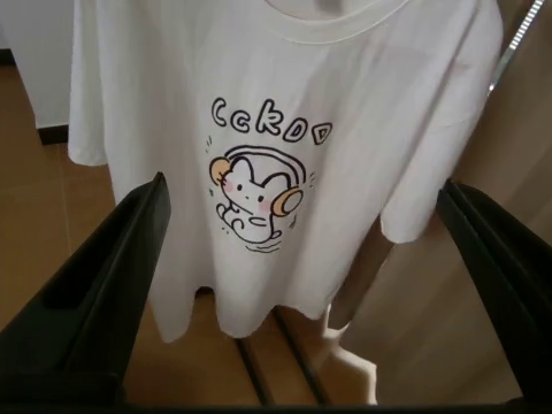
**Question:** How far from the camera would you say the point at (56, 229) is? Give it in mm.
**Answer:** 1460 mm

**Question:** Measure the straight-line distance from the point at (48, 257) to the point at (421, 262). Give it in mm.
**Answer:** 1287 mm

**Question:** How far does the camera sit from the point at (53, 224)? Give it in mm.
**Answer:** 1475 mm

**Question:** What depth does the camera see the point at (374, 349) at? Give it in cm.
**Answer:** 119.6 cm

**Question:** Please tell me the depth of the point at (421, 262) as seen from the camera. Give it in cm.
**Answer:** 88.7 cm

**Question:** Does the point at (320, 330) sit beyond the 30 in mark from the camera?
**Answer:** Yes

